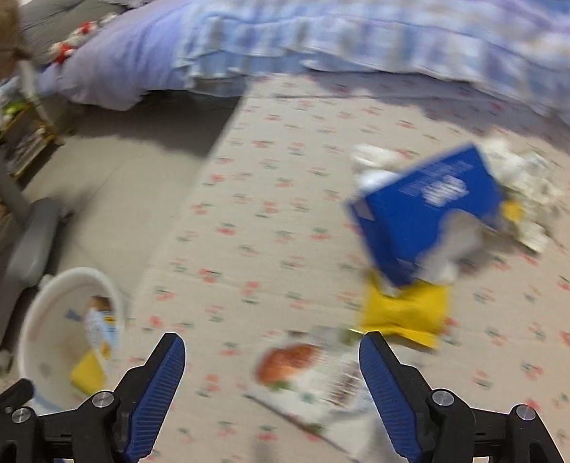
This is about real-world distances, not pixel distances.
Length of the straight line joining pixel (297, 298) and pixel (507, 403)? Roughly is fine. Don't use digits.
Seven inches
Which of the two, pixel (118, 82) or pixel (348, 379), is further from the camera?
Pixel (118, 82)
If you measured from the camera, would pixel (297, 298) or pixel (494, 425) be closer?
Pixel (494, 425)
